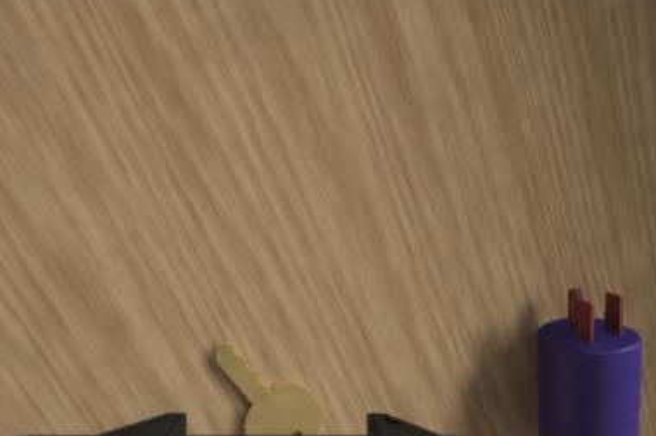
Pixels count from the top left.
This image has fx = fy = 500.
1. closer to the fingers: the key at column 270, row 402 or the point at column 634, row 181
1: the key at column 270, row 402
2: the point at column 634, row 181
1
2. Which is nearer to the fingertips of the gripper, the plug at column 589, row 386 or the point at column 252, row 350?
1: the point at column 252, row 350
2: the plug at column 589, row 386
1
